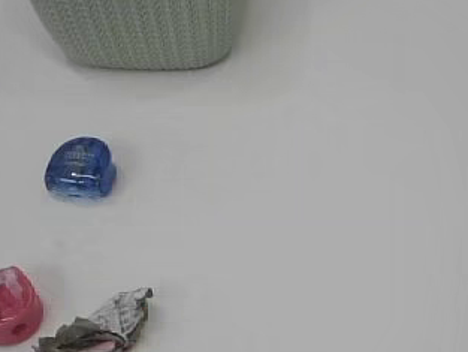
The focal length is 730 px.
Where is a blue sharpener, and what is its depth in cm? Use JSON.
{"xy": [79, 171], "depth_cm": 44.3}
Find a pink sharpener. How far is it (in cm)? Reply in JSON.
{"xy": [0, 306], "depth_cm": 38.4}
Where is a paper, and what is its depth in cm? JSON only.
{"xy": [90, 343], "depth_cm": 36.6}
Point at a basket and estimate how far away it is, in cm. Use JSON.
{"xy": [139, 2], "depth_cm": 46.9}
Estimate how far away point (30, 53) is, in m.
0.538
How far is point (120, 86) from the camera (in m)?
0.520
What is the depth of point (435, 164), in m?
0.479
